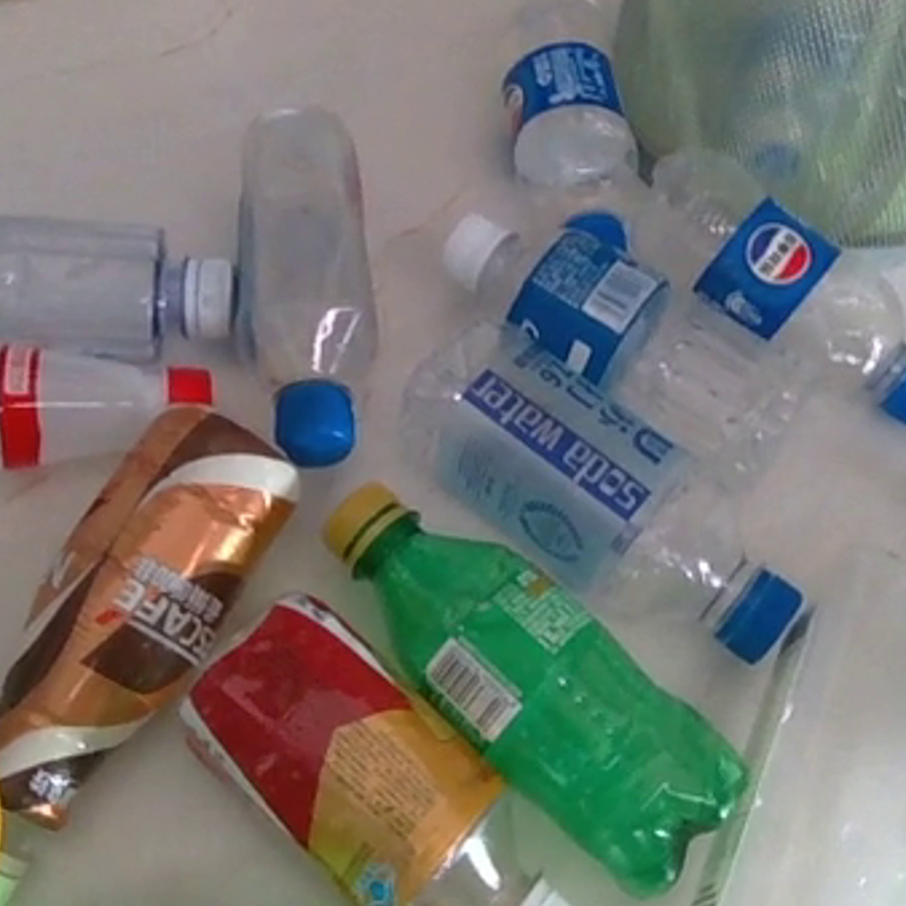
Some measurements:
Aligning the TCP with the green bottle near column 631, row 773 requires a shift to the right.
The distance from the camera to the green bottle near column 631, row 773 is 31.8 centimetres.
